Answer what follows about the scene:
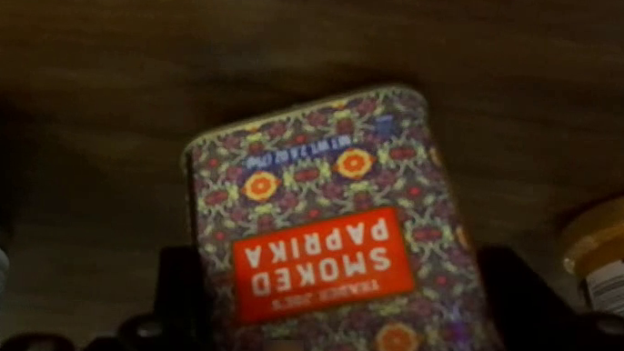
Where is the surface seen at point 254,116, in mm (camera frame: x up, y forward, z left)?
(16, 180, 16)

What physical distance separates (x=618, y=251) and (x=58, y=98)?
0.172 m

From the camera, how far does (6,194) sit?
0.210 metres

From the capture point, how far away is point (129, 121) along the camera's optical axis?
18.0cm

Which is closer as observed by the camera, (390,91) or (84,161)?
(390,91)

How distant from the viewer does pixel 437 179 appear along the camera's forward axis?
0.151m

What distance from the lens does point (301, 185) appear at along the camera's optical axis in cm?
15.3

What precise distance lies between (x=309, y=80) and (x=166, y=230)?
96 mm

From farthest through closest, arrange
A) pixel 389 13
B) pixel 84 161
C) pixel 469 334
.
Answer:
pixel 84 161, pixel 389 13, pixel 469 334

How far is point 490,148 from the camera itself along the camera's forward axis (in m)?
0.200

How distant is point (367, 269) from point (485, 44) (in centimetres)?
6.1

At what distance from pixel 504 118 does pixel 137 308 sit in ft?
0.644

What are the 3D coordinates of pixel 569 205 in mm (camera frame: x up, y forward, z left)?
(-10, 230, -82)

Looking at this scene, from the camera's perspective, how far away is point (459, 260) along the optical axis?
0.139 meters

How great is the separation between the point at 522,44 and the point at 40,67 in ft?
0.375

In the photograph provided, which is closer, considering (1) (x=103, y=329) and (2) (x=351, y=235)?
(2) (x=351, y=235)

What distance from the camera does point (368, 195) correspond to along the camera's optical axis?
14.9cm

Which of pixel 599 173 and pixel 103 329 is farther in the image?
pixel 103 329

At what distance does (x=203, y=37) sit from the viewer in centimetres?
15.5

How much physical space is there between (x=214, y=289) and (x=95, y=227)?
0.354 feet

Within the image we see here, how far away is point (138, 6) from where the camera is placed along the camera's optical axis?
0.145 meters

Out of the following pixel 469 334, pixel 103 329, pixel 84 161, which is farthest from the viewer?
pixel 103 329

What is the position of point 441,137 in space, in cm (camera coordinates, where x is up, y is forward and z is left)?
(1.0, 19.4, -3.5)
